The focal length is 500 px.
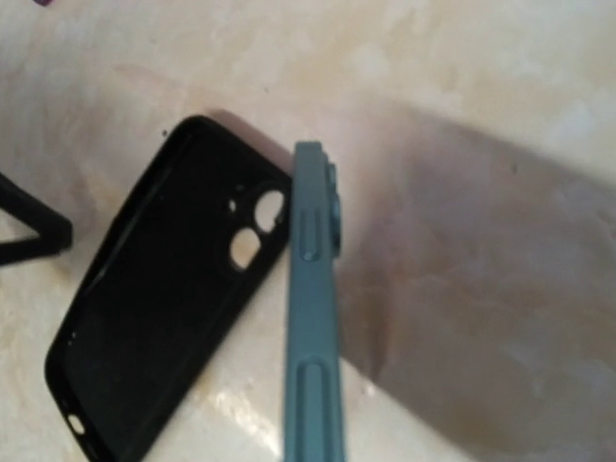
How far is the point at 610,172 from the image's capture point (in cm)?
13.5

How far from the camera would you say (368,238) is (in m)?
0.17

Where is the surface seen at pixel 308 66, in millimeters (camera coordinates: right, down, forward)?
(0, -66, 197)

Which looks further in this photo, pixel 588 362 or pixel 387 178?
pixel 387 178

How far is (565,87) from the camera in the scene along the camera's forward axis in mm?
146

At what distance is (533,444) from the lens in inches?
5.11

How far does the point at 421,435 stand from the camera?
146 millimetres

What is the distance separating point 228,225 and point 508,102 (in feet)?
0.37

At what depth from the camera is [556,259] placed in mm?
138

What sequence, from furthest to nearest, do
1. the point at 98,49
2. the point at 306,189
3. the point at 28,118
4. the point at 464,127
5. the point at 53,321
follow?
1. the point at 28,118
2. the point at 98,49
3. the point at 53,321
4. the point at 464,127
5. the point at 306,189

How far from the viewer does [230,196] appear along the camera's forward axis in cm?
19.9

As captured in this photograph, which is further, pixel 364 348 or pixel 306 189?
pixel 364 348

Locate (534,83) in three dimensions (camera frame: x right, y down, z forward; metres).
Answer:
(0.073, -0.048, 0.151)

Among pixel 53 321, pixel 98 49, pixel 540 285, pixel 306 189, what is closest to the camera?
pixel 306 189

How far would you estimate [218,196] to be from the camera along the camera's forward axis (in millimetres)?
201

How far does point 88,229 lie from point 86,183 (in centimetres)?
2.7

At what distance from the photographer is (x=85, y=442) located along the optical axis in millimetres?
211

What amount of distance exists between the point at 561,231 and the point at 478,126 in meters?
0.04

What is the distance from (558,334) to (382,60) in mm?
113

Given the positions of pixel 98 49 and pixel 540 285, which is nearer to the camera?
pixel 540 285

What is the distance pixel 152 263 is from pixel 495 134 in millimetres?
148

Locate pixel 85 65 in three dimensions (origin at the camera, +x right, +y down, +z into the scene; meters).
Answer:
(-0.135, -0.101, 0.282)

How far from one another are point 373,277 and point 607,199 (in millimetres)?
77
